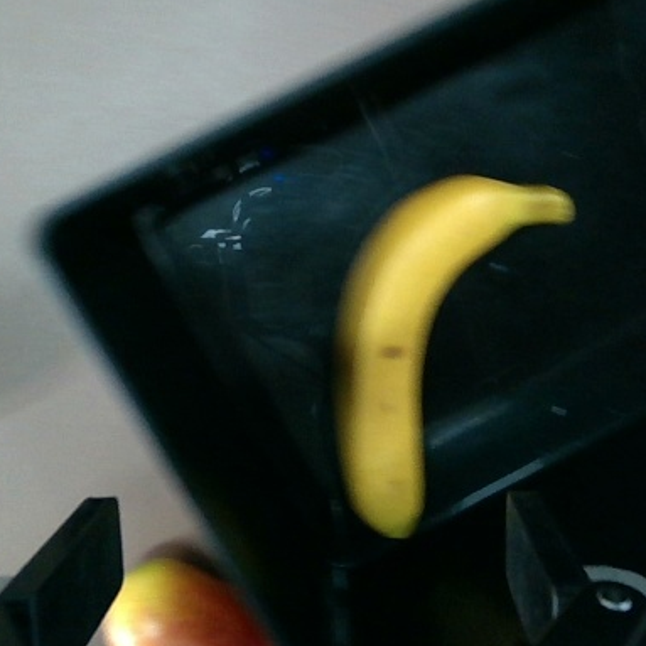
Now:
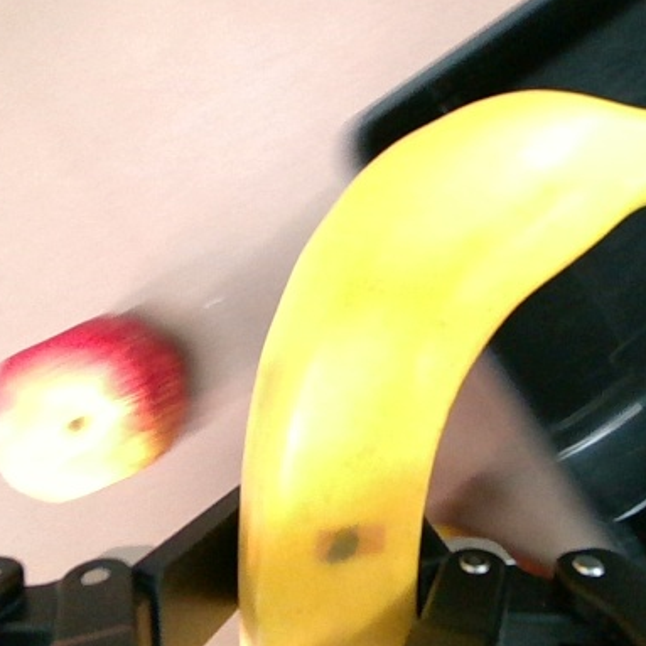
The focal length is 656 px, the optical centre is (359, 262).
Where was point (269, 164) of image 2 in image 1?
[40, 208]
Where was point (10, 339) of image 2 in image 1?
out of view
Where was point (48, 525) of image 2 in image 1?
out of view
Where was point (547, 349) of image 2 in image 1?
[290, 408]
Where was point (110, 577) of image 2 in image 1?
on the gripper
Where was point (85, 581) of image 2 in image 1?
on the gripper
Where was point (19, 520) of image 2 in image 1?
out of view
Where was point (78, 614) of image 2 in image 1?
on the gripper
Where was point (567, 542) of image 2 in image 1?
hidden
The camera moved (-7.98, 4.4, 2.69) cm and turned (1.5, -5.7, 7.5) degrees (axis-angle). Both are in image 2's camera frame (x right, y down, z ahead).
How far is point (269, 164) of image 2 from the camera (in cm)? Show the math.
Match in image 1: (40, 208)
Lens distortion: small
Without the rotation = (40, 208) rotated by (-1.5, 5.7, -7.5) degrees = (114, 263)
Parallax in x = 114 - 269 = -155 px
Pixels from centre = 114 - 359 = -245 px
Depth = (focal length * move right - pixels from centre * move ahead) / parallax = (656 * (-7.98) - (-245) * 2.69) / (-155) = (-5234.88 - (-659.05)) / (-155) = -4575.83 / (-155) = 29.5 cm
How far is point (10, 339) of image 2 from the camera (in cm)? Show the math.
Match in image 1: out of view, so can't triangulate
Depth by eye: about 29.6 cm
